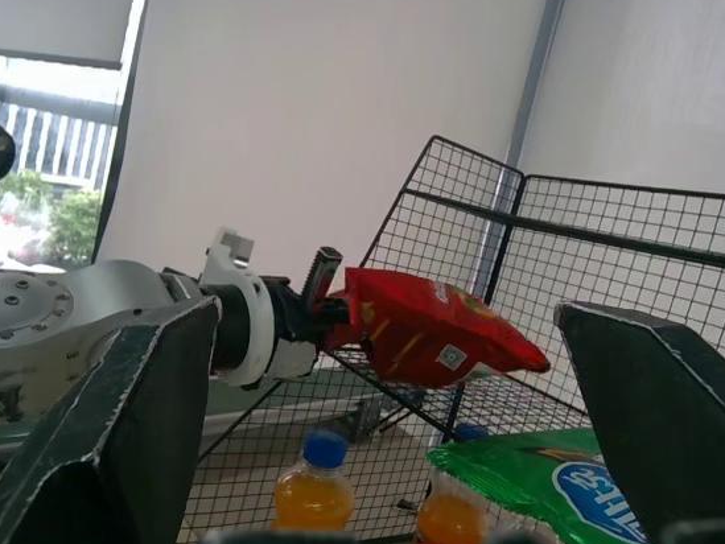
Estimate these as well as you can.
- nearer item, pixel [588, 87] vs pixel [198, 373]: pixel [198, 373]
- 3D dist pixel [667, 56] to pixel [309, 285] (centimetres): 74.4
- viewer distance to pixel [660, 468] (centimetres): 7.5
- farther from lens, pixel [597, 70] or pixel [309, 285]: pixel [597, 70]
- distance pixel [597, 70] to pixel [660, 468] (centimetres): 90.8
- distance between pixel [588, 87] and pixel [198, 373] (centimetres): 91.0
